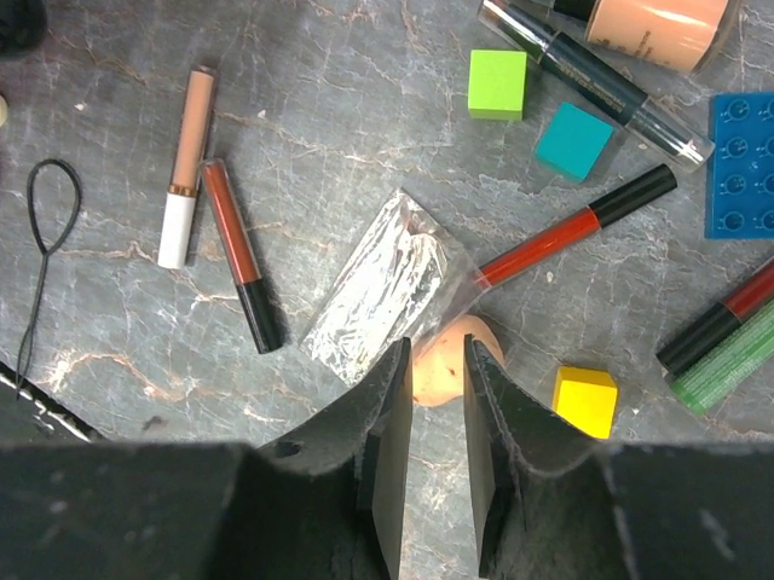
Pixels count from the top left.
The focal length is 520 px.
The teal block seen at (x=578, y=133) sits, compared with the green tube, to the left in the photo.
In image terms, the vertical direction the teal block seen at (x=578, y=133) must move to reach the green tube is down.
